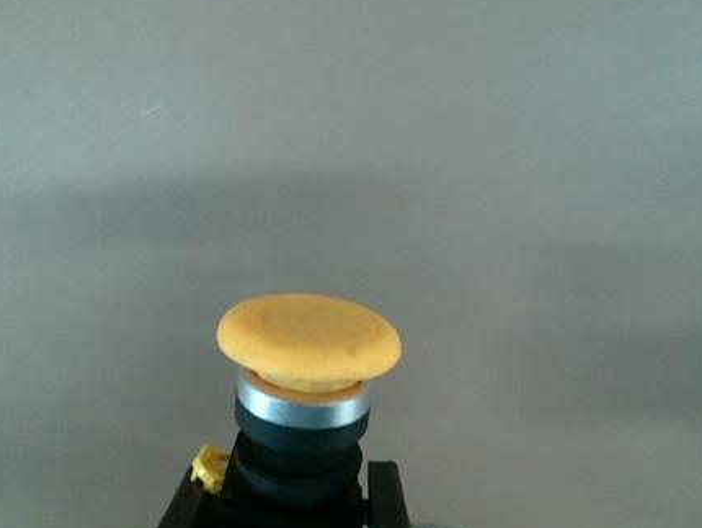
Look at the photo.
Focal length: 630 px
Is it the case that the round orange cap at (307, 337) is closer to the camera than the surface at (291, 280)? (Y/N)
Y
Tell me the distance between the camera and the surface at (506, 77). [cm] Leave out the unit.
25.8
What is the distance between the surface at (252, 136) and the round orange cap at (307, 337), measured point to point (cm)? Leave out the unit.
16.4
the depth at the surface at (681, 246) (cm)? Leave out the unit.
25.9
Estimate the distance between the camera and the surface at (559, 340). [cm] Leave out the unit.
27.4
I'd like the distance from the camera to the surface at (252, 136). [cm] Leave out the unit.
27.8
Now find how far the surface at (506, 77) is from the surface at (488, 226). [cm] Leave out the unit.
6.1
